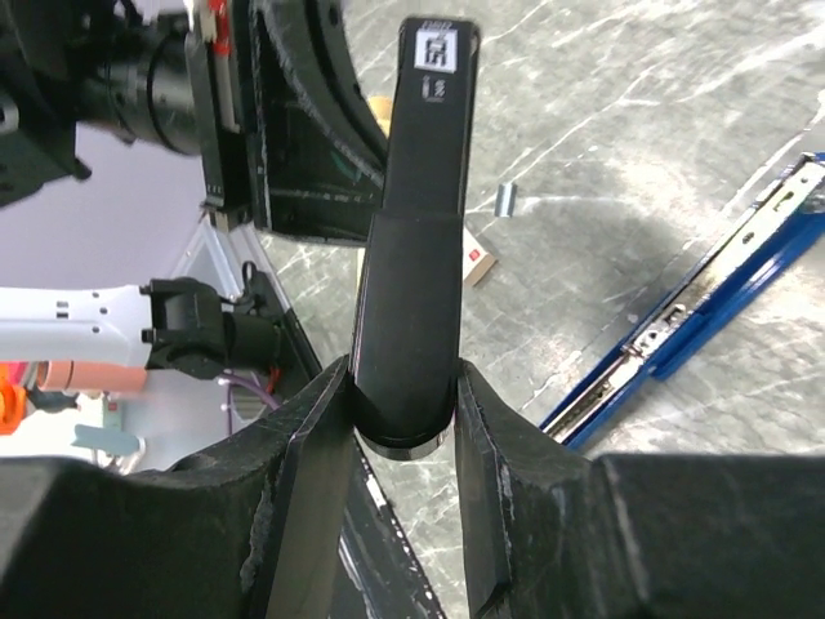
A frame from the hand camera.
> Does the blue stapler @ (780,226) lie left or right of the jaws?
right
> Along the approach direction, how far must the gripper still advance to reach the blue stapler? Report lengths in inches. Roughly is fine.
about 5 inches
